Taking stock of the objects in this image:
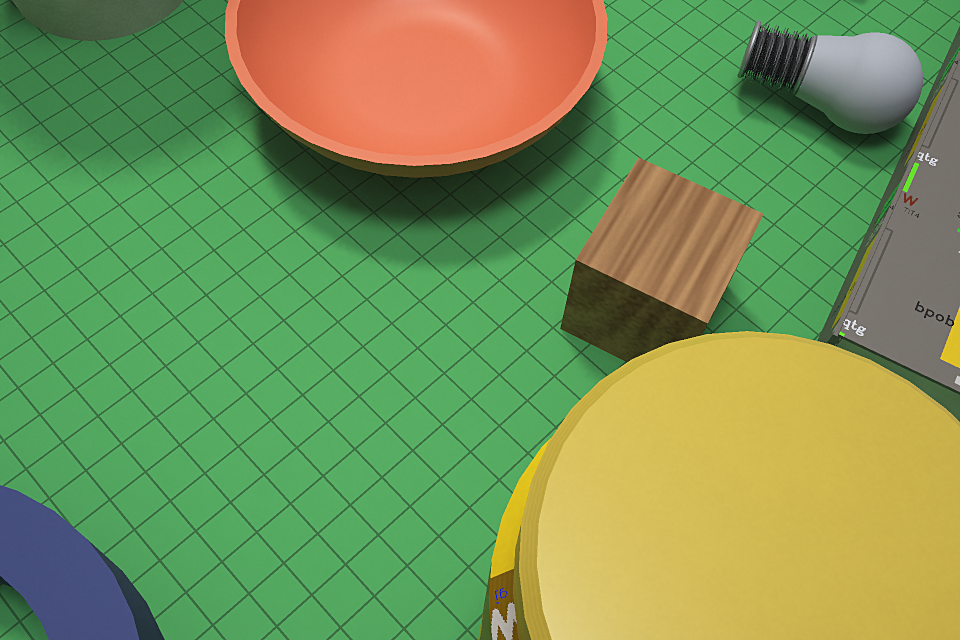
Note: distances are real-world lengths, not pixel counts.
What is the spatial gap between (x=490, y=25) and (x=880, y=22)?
12.2cm

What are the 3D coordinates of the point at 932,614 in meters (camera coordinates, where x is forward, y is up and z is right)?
(0.113, -0.034, 0.053)

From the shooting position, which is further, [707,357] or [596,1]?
[596,1]

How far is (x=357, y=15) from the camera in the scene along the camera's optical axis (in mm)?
284

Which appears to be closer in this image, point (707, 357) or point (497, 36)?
point (707, 357)

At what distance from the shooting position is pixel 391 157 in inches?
9.07

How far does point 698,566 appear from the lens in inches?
4.51

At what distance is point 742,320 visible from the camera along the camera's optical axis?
245 mm

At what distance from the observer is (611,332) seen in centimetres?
23.0

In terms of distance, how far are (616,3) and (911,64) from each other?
3.52 inches

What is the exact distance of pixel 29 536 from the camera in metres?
0.188

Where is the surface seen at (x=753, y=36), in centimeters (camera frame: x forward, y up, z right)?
(26.4, 7.8, 7.5)

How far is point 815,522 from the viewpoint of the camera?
11.8 centimetres

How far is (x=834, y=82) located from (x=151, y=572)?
211mm

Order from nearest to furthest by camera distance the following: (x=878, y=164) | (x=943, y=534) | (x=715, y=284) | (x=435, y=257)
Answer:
(x=943, y=534)
(x=715, y=284)
(x=435, y=257)
(x=878, y=164)

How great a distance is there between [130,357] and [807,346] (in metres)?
0.166

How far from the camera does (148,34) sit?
0.937 feet
